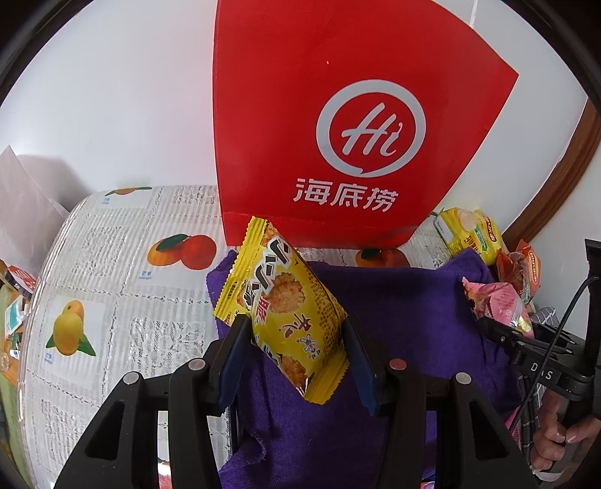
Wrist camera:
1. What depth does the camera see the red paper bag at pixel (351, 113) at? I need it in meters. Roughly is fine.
0.13 m from the camera.
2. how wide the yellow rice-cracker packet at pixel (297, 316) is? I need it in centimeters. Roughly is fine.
About 4 cm across.
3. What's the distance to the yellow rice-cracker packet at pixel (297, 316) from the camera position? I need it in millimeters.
That's 94 mm.
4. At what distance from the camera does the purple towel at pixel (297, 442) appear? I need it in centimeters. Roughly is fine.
I'd say 14 cm.
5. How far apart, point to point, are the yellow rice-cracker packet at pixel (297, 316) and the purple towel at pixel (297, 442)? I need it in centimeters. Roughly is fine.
Roughly 13 cm.
